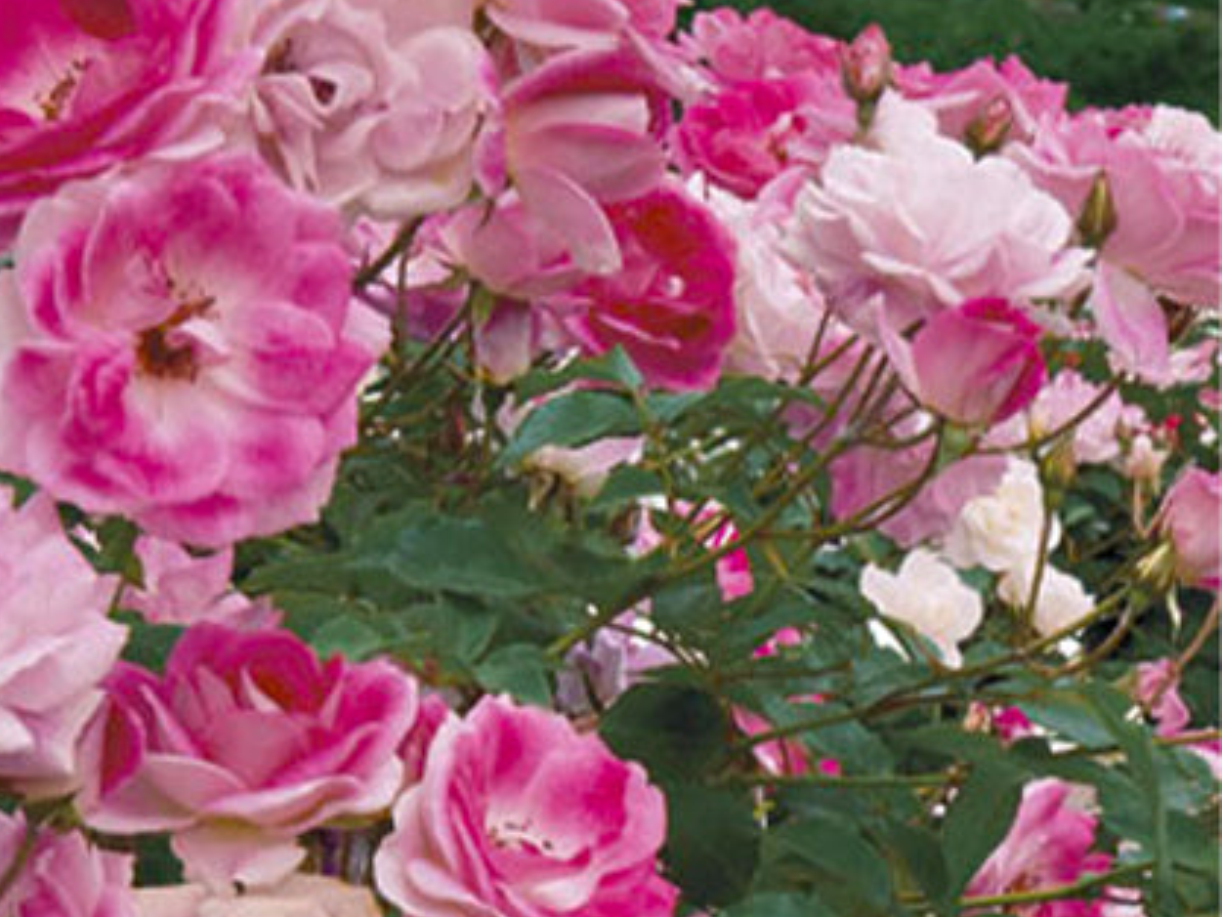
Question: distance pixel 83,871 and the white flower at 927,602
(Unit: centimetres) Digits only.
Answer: 44.1

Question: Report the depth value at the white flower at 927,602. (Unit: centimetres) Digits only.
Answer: 114.3

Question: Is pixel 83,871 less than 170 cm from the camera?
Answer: yes

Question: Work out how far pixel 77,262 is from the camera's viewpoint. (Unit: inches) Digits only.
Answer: 29.8

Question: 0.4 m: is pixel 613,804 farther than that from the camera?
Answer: yes

